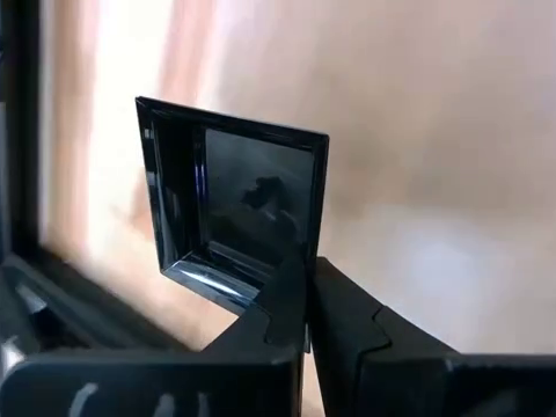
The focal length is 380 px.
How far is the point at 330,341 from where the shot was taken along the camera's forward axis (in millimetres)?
76

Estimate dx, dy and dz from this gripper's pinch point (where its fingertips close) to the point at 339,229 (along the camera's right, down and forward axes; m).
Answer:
(0.014, -0.012, 0.034)

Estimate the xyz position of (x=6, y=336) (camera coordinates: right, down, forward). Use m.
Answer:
(-0.187, 0.088, 0.255)

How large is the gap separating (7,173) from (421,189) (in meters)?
0.215

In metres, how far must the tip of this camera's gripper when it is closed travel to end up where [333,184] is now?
0.043

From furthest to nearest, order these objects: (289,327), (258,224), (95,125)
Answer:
1. (95,125)
2. (258,224)
3. (289,327)

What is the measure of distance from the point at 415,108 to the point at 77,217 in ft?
0.625

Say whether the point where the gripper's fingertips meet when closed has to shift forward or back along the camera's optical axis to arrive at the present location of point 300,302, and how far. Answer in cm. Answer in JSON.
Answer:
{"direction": "back", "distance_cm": 3.4}

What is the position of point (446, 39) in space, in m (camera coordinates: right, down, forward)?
(0.050, -0.050, 0.111)

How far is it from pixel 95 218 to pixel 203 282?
10.9cm

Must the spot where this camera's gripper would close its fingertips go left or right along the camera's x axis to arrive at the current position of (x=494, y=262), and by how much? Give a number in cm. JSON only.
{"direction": "right", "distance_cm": 6.1}

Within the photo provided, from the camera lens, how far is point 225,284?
0.132m

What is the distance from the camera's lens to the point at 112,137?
184mm

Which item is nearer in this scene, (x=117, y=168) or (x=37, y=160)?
(x=117, y=168)

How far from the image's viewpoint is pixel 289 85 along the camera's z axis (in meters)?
0.137

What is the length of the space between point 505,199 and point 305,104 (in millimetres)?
73

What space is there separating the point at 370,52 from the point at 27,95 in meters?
0.176

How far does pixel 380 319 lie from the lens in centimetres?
6.9

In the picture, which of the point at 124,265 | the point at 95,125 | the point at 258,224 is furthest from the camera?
the point at 124,265

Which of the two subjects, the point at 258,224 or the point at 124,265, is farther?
the point at 124,265

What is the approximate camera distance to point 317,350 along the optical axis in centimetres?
8.7

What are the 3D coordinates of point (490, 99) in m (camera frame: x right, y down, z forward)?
(0.063, -0.032, 0.110)

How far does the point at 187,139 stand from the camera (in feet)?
0.423

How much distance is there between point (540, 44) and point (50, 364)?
5.07 inches

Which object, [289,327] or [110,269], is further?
[110,269]

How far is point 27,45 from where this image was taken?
182 millimetres

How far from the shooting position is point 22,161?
0.692ft
